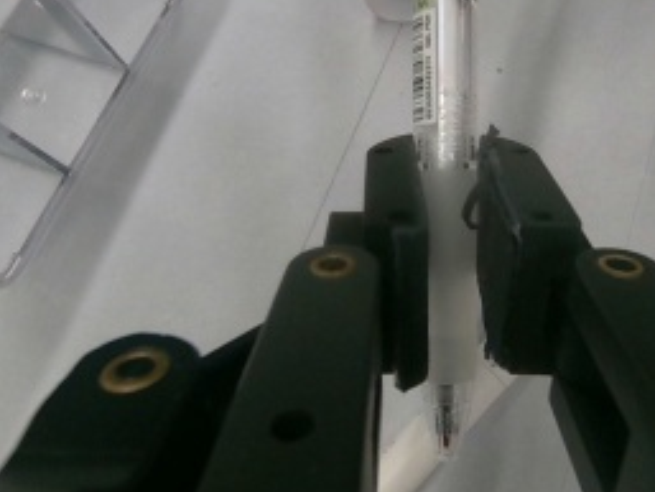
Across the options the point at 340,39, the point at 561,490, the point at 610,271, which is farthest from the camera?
the point at 340,39

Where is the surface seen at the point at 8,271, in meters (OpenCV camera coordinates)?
(-0.099, 0.008, 0.190)

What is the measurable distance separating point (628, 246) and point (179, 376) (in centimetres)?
13.7

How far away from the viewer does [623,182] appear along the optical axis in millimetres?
159

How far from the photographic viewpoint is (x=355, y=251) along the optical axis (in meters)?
0.082

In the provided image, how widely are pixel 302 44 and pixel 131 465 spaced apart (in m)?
0.168

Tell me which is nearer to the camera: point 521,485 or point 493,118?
point 521,485

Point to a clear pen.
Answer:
(437, 85)

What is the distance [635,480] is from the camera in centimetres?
5.8

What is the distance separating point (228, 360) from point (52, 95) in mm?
170

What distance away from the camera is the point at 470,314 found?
3.75 inches

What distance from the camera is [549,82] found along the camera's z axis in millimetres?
173

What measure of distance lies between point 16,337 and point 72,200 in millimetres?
46

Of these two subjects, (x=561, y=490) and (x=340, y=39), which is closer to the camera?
(x=561, y=490)

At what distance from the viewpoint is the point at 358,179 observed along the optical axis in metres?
0.177

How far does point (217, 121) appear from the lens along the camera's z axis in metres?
0.193

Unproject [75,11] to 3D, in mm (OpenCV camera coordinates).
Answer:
(-76, -71, 179)

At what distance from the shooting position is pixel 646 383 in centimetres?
5.6
